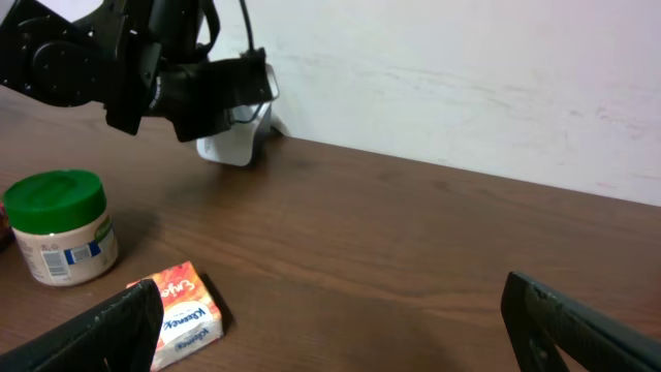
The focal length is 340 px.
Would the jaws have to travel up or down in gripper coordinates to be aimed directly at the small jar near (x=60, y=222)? down
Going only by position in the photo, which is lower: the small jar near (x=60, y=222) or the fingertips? the fingertips
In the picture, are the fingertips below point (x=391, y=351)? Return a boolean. false
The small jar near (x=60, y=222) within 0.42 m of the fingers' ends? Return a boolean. true
